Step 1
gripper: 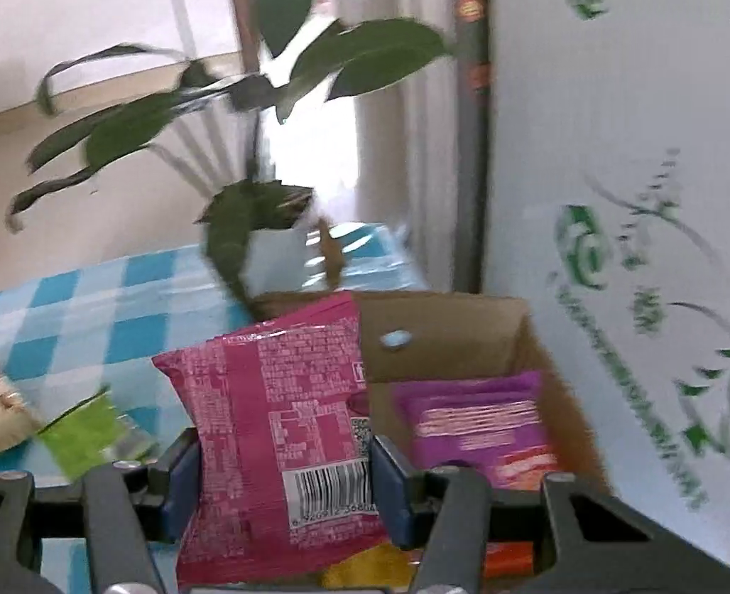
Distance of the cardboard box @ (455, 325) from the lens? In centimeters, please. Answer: 36.5 cm.
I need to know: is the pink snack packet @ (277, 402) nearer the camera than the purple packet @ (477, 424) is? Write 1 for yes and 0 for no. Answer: 1
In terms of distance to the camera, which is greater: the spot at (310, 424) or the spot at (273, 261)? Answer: The spot at (273, 261).
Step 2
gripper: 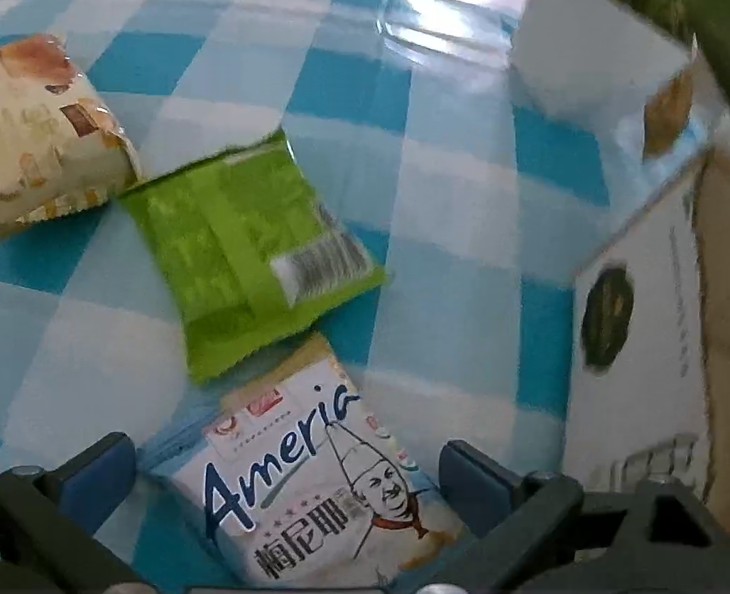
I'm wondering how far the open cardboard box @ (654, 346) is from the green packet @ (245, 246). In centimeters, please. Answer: 13.0 cm.
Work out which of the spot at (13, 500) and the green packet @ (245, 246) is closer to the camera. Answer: The spot at (13, 500).
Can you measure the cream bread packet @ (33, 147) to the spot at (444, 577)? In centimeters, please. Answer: 17.6 cm.
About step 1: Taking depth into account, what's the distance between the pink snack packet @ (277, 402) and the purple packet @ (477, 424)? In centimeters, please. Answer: 18.0 cm.
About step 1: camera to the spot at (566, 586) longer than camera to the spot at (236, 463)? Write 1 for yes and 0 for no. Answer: 0
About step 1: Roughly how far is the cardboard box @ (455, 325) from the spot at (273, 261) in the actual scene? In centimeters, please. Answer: 16.0 cm.
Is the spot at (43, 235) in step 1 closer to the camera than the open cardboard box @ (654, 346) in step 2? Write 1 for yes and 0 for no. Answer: 0
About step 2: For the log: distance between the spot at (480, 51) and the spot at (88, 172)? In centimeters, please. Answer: 22.6 cm.
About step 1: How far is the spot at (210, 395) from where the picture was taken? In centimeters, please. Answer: 13.1 cm.
